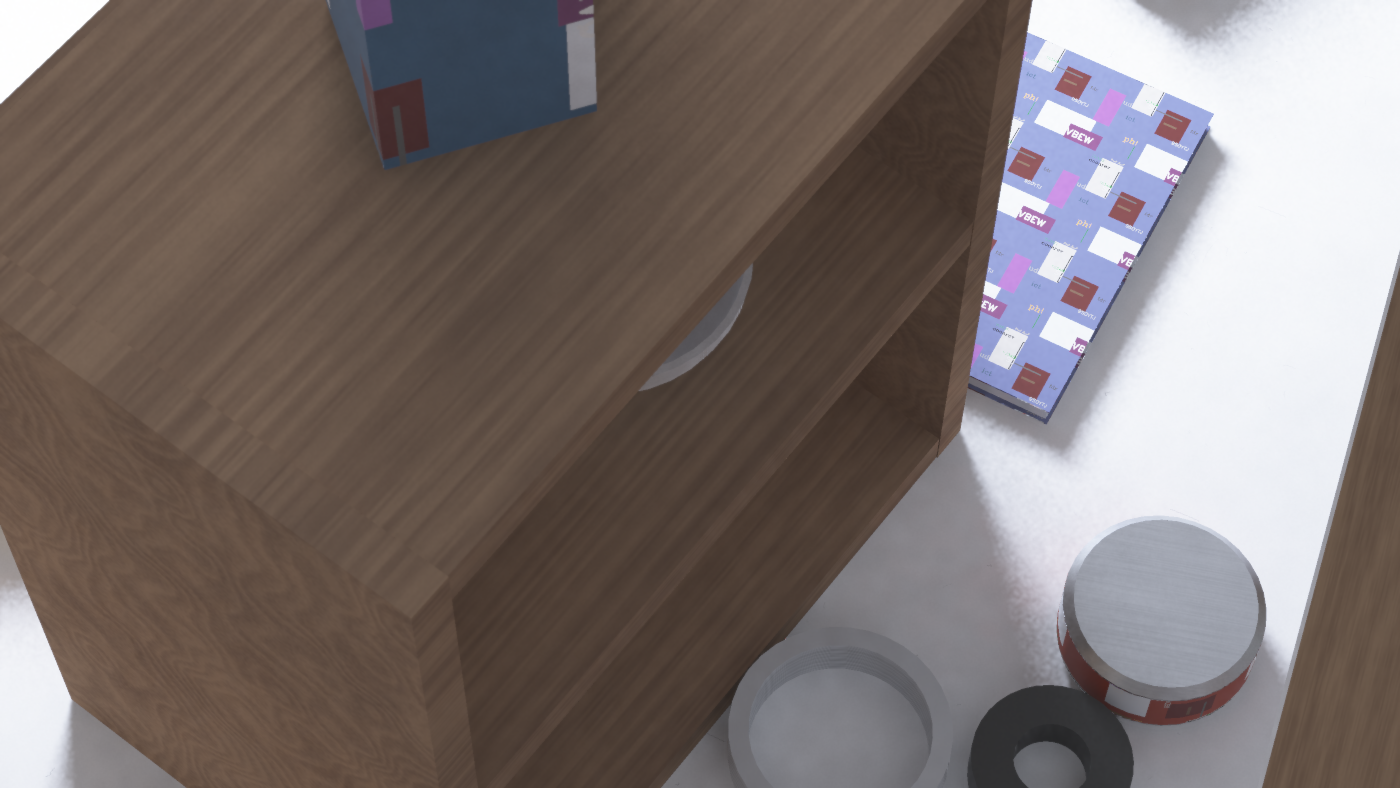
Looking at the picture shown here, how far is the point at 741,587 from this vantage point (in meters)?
1.379

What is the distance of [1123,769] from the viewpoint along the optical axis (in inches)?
52.73

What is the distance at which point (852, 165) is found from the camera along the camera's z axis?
1.267 m

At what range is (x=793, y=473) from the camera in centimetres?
140.5

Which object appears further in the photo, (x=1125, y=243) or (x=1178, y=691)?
(x=1125, y=243)

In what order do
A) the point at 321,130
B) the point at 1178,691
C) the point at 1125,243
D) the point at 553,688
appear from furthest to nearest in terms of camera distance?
the point at 1125,243
the point at 1178,691
the point at 553,688
the point at 321,130

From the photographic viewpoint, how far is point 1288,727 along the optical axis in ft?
7.180

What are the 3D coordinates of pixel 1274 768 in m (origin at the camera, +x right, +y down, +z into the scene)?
(0.383, 0.250, 2.174)

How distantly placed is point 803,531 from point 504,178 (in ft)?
1.248

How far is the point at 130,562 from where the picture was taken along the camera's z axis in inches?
44.92

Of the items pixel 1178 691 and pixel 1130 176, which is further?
pixel 1130 176

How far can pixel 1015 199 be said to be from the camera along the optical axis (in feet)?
4.853

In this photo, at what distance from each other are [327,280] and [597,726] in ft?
1.211

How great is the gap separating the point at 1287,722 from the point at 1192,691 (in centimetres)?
87.6

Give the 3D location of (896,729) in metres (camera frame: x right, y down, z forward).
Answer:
(0.082, 0.141, 1.368)

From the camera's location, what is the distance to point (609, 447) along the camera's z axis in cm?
120.7

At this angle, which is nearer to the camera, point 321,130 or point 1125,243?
point 321,130

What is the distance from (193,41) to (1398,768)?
1.322 metres

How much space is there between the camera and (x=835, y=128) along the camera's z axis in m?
1.060

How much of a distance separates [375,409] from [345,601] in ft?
0.197

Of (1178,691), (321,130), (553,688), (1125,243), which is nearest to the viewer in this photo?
(321,130)

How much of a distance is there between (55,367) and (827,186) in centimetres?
35.4

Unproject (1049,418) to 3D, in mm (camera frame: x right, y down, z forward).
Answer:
(154, 11, 1438)
